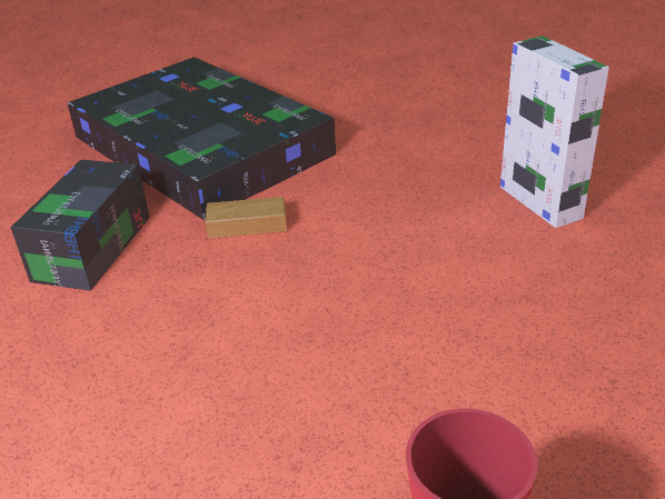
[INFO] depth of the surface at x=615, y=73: 1151 millimetres
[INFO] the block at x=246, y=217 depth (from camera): 841 millimetres
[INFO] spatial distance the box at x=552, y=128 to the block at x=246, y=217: 330 millimetres
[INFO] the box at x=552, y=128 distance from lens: 793 millimetres
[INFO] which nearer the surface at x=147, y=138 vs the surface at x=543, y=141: the surface at x=543, y=141
